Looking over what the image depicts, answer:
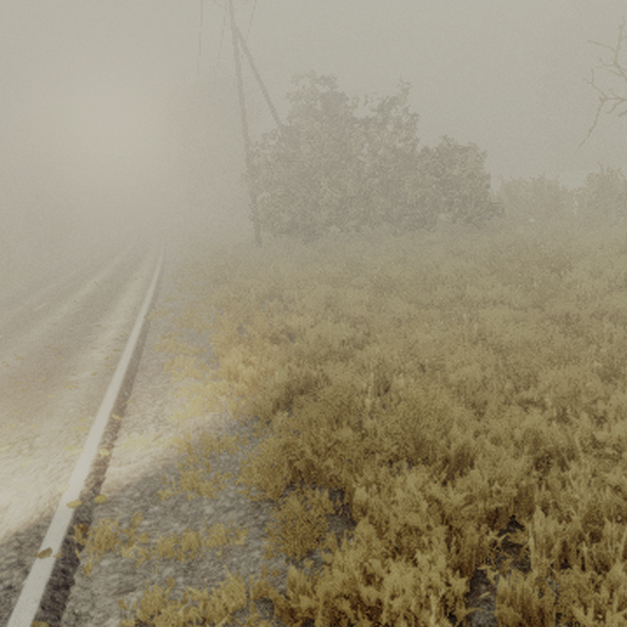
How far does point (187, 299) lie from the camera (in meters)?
16.7

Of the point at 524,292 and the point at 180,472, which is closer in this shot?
the point at 180,472

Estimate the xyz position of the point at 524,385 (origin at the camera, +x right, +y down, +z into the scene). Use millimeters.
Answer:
(2419, 776, 6734)

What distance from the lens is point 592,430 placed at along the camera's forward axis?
17.7 feet

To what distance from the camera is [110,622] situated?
418cm

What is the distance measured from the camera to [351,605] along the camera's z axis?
3624 mm

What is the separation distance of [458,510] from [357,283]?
10.00 meters

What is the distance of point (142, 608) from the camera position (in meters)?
4.10

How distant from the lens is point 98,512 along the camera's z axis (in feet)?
18.3

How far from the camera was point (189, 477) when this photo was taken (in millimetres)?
5773

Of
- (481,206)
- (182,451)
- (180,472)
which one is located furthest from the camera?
(481,206)

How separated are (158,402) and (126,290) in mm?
11773

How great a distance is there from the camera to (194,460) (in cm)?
634

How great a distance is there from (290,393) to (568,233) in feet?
33.4

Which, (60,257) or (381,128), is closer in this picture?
(381,128)

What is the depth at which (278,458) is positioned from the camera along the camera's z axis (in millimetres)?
5450

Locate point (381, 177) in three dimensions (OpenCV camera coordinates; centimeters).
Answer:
(262, -541, 2148)

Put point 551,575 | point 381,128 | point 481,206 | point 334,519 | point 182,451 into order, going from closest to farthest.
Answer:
point 551,575
point 334,519
point 182,451
point 481,206
point 381,128

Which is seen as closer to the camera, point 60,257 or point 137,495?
point 137,495

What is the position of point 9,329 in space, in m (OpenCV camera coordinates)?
(-8.33, 0.36, 15.05)

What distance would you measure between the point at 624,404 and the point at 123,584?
4602 mm
